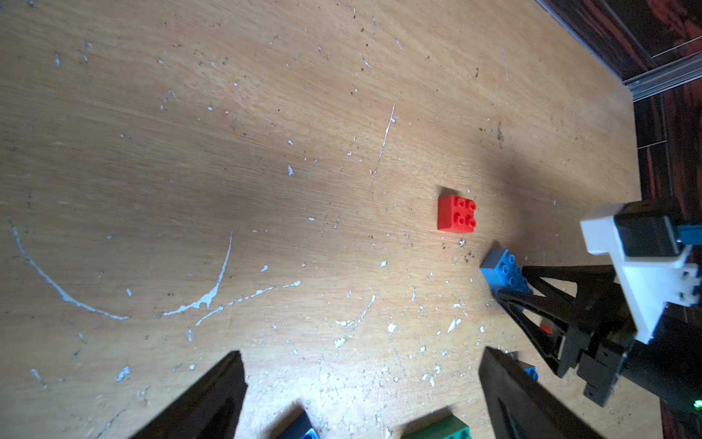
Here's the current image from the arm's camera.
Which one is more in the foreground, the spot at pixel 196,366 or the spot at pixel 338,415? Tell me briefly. Closer: the spot at pixel 196,366
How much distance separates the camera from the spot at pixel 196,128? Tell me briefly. It's 16.5 cm away.
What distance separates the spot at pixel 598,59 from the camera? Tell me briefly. About 51.0 cm.
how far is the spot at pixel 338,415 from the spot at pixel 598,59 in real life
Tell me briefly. roughly 75.9 cm
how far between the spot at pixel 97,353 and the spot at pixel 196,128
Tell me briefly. The distance is about 13.4 cm.
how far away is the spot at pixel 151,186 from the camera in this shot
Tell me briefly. Looks like 15.2 cm.
